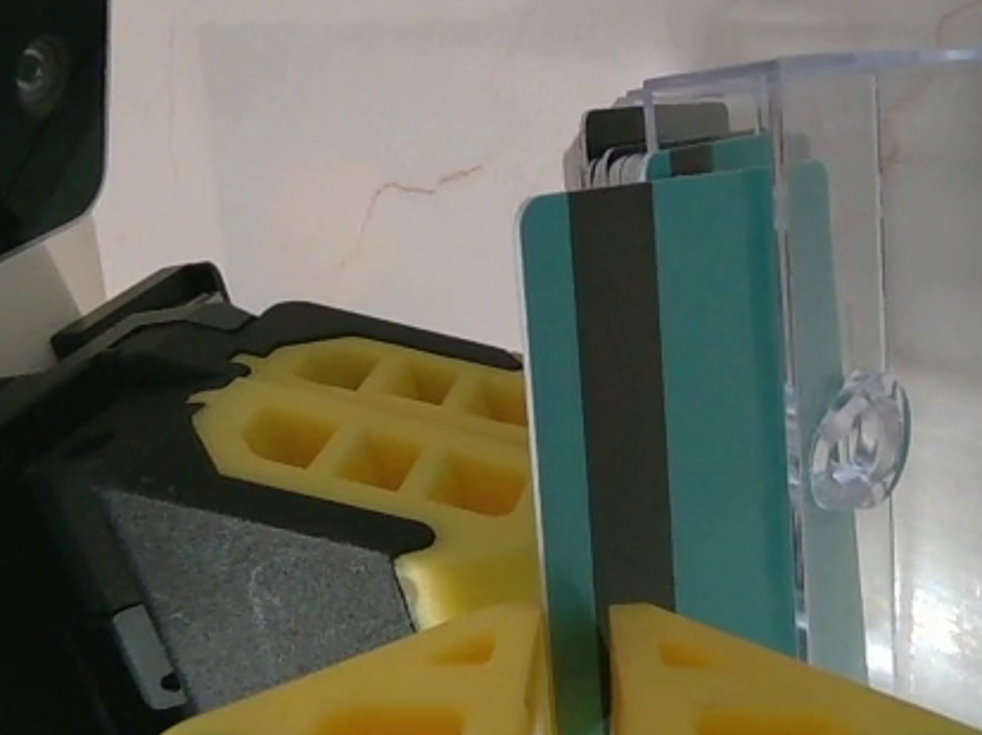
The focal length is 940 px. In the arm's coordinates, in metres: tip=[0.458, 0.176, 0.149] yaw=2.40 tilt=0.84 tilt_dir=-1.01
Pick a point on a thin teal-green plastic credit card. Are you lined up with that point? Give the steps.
Thin teal-green plastic credit card: at (651, 382)
Going straight down, the gripper lands at: (662, 596)
Gap right in the picture ≈ -0.001 m
Gap up in the picture ≈ 0.025 m
Picture right, in the arm's axes = (cos(yaw), sin(yaw)) = (cos(2.40), sin(2.40)) = (-0.737, 0.675)
Picture up, in the arm's axes = (-sin(yaw), cos(yaw)) = (-0.675, -0.737)
Move = gap right · picture right + gap up · picture up = -0.001 · (-0.737, 0.675) + 0.025 · (-0.675, -0.737) = (-0.016, -0.019) m
New position = tip + move = (0.458, 0.176) + (-0.016, -0.019) = (0.442, 0.157) m
Distance to move = √((-0.016)² + (-0.019)²) = 0.025 m
Lined up (within 0.02 m)? 0.025 ≥ 0.02, so no
